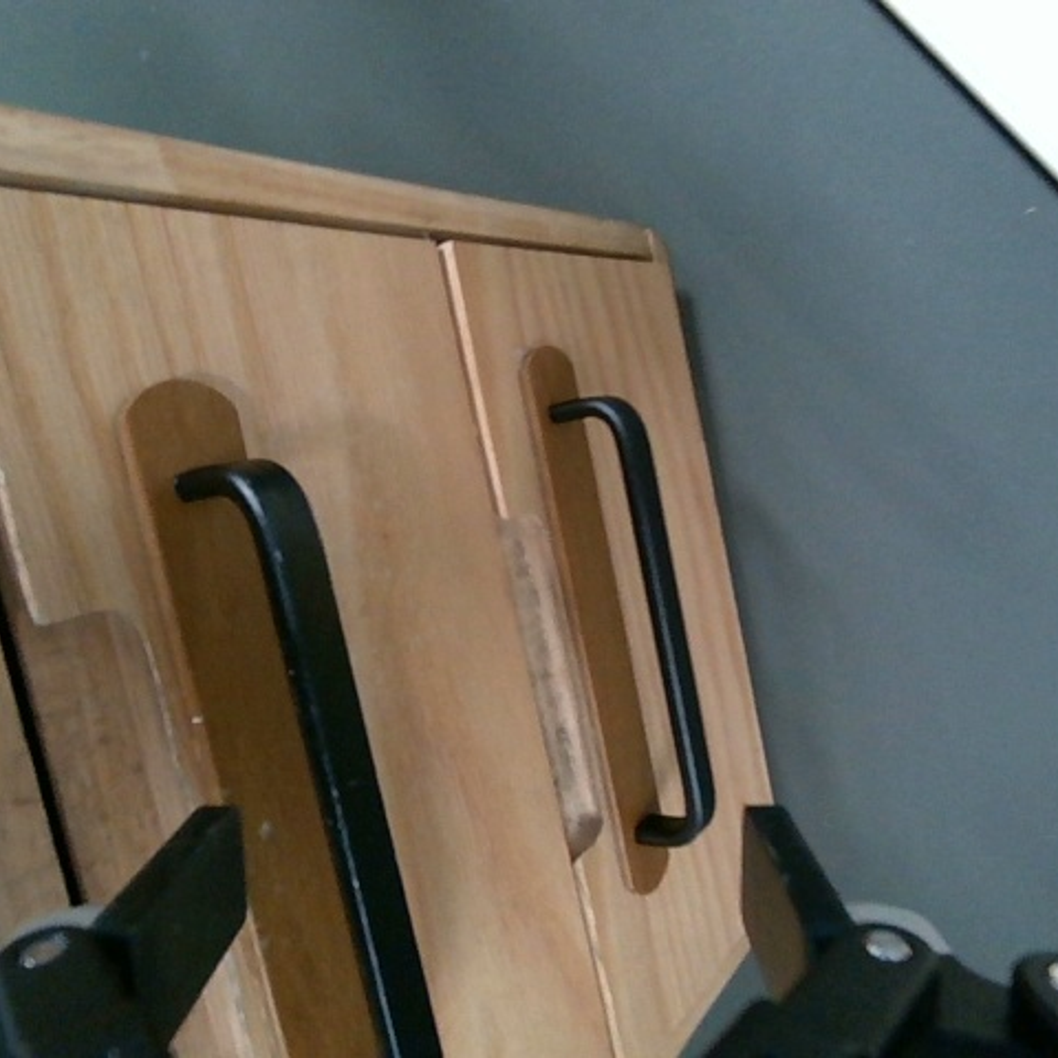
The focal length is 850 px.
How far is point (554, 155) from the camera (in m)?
0.438
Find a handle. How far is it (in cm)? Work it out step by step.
Location: (270, 497)
Edges: (230, 463), (431, 1006)
Size in pixels = sqrt((431 - 230)^2 + (1006 - 463)^2) = 579 px
Real size ≈ 12.3 cm
Depth = focal length * real size / size in pixels = 850 * 12.3 / 579 = 18.1 cm
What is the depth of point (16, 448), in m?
0.161
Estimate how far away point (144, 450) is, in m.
0.180
